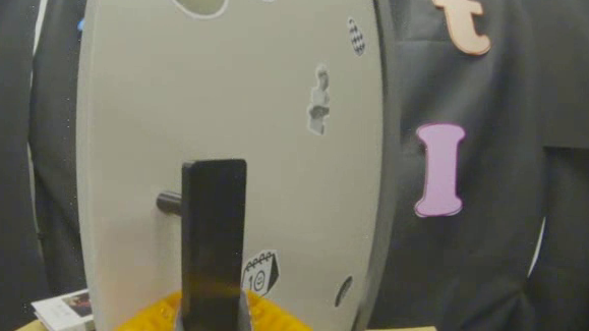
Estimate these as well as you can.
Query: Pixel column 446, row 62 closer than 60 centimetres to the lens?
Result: nope
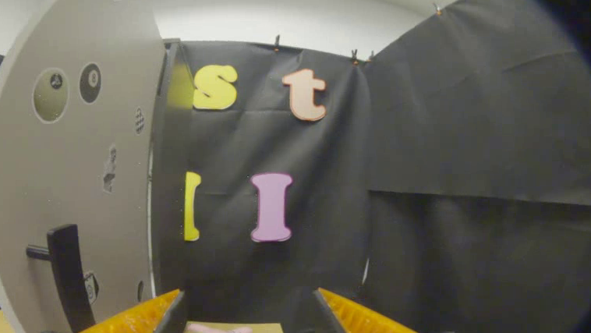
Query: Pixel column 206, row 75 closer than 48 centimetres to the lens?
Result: nope
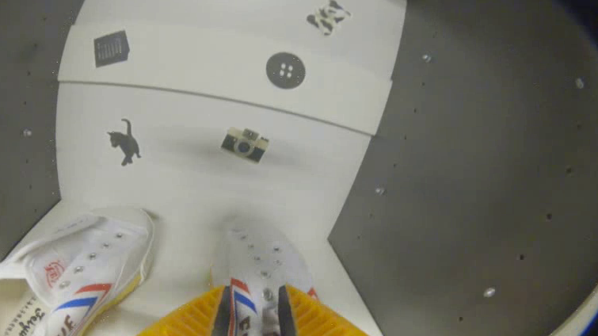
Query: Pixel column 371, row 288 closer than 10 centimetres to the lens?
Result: nope
